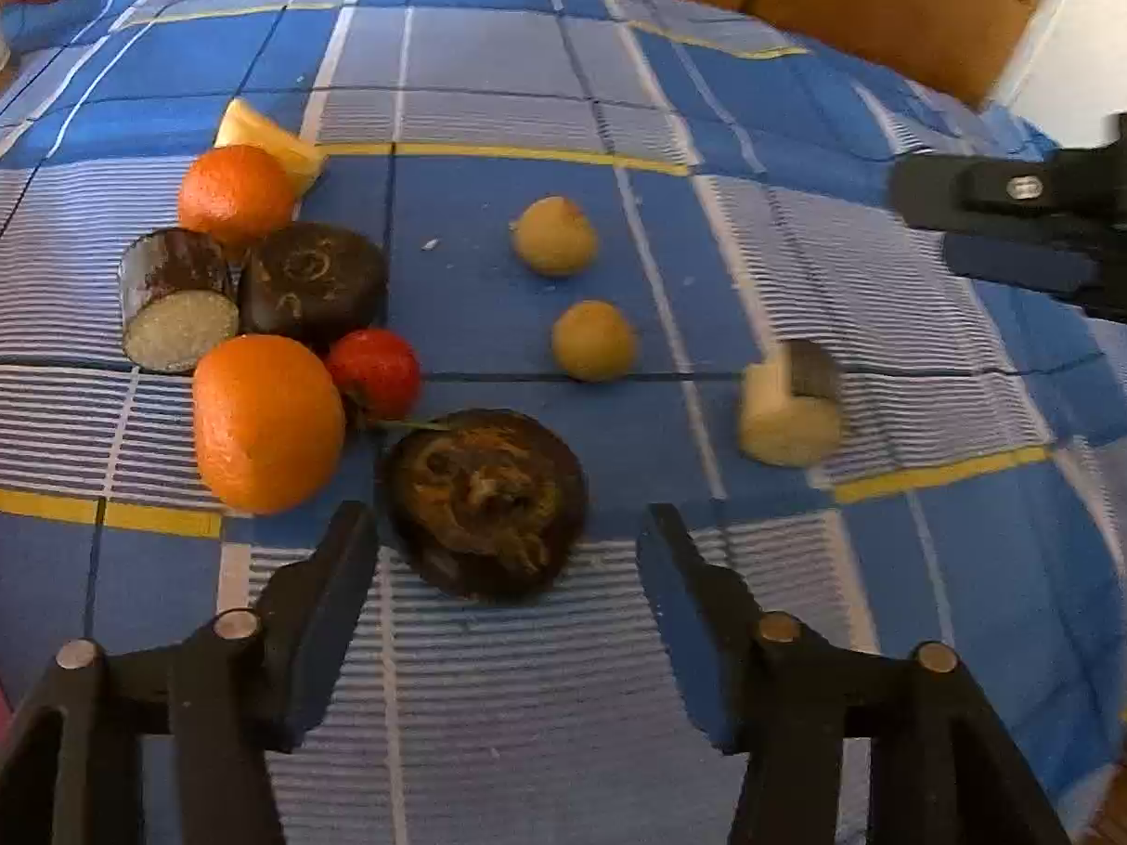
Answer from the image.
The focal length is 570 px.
the dark brown round fruit at <485, 497> - width: 1.7 inches
depth order the small pale yellow fruit at <593, 342> vs the dark brown round fruit at <485, 497> - farther: The small pale yellow fruit
width of the small pale yellow fruit at <593, 342> in scene: 1.0 inches
spatial distance the small pale yellow fruit at <593, 342> to the dark brown round fruit at <485, 497>: 2.4 inches
